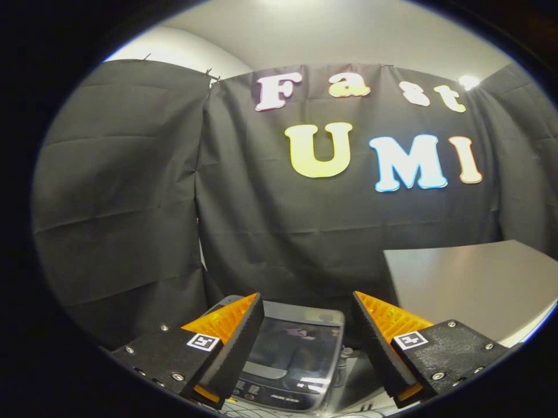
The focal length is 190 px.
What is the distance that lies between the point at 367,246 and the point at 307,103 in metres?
0.89

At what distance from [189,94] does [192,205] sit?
2.557ft

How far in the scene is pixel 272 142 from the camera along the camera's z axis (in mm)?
887

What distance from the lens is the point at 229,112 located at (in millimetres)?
933

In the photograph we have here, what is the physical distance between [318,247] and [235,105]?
0.99 meters

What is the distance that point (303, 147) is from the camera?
33.99 inches

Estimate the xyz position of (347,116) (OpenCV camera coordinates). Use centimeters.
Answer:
(32.6, -54.8, 81.5)

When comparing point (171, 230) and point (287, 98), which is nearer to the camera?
point (171, 230)

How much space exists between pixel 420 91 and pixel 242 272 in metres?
1.51

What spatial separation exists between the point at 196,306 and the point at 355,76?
1.66 meters

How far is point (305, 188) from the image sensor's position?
0.85 metres

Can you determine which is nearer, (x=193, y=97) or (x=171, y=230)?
(x=171, y=230)

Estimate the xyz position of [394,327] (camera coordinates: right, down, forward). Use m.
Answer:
(0.061, 0.077, 0.072)

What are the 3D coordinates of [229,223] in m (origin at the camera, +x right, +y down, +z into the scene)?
(-0.237, 0.078, 0.879)

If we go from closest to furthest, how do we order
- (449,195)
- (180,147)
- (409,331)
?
(409,331) → (449,195) → (180,147)

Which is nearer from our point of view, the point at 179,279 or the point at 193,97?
the point at 179,279

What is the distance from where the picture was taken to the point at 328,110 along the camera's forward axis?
0.84 meters

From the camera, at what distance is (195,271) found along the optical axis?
31.93 inches

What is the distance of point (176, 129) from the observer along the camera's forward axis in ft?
2.66

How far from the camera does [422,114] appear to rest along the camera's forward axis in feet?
2.16

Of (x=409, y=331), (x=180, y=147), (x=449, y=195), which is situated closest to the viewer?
(x=409, y=331)

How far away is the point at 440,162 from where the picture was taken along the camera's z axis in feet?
2.06

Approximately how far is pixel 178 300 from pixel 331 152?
3.519 ft
